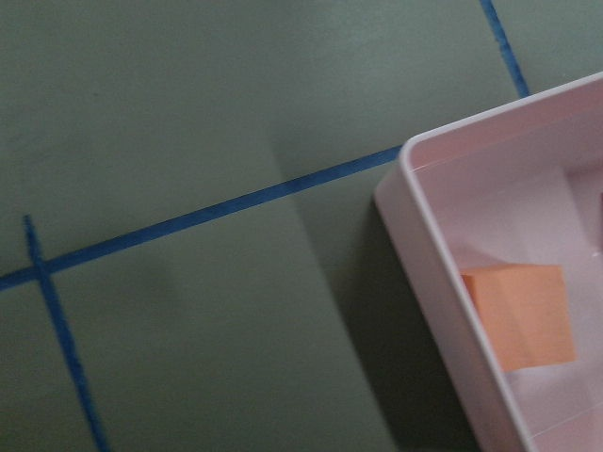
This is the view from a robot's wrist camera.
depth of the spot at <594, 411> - 0.34m
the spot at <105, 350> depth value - 0.31m
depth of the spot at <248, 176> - 0.33m
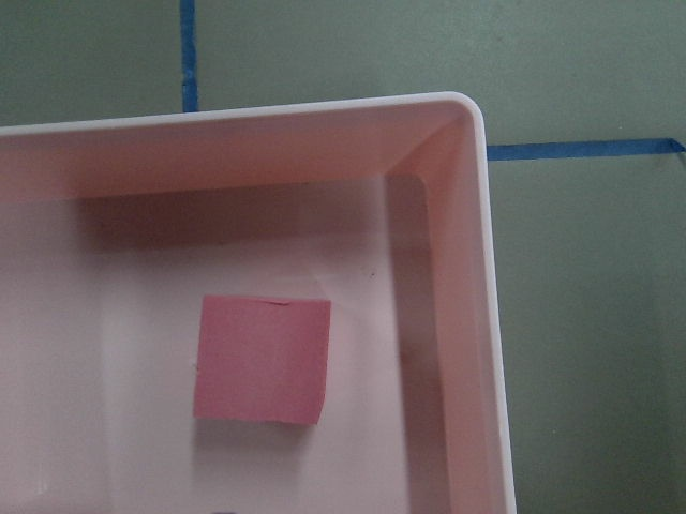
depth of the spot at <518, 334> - 0.31m
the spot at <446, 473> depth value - 0.30m
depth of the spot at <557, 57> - 0.32m
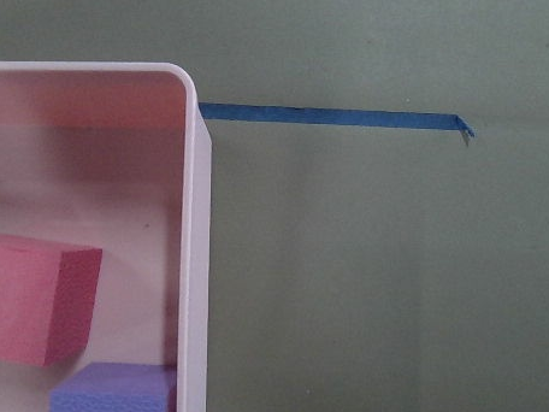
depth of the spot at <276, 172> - 0.36m
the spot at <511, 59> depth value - 0.35m
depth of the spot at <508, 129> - 0.35m
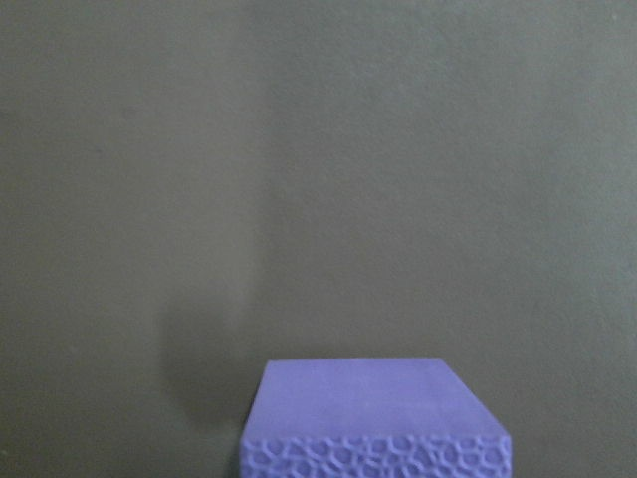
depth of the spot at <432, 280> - 0.18m
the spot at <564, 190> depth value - 0.18m
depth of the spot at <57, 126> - 0.17m
